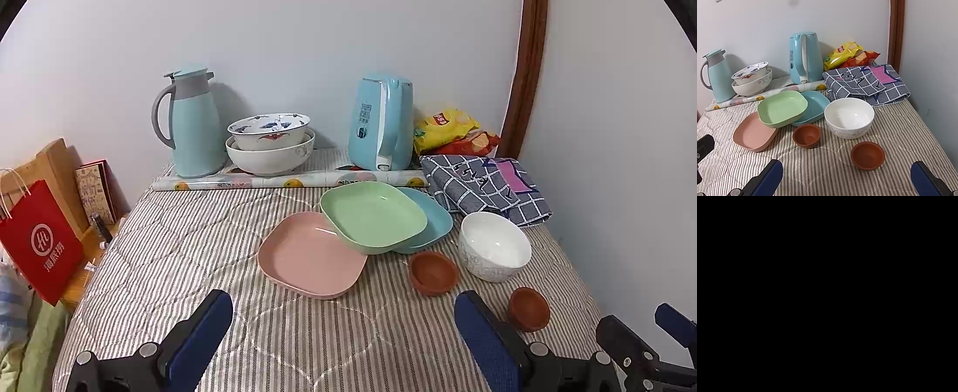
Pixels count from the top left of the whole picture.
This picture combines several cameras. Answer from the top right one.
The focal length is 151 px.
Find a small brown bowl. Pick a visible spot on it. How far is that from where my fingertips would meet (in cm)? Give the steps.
Where the fingertips would meet: at (848, 159), depth ≈ 12.9 cm
Small brown bowl: at (868, 155), depth ≈ 32.4 cm
Ahead = object depth - fingertip depth = 32.4 - 12.9 = 19.5 cm
Right of the fingertips ≈ 4.5 cm
Down from the fingertips ≈ 4.6 cm
Straight-line distance = √(ahead² + right² + down²) = √(19.5² + 4.5² + 4.6²) = 20.5 cm
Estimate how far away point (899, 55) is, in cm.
68.7
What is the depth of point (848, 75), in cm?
51.9
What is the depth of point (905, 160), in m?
0.32
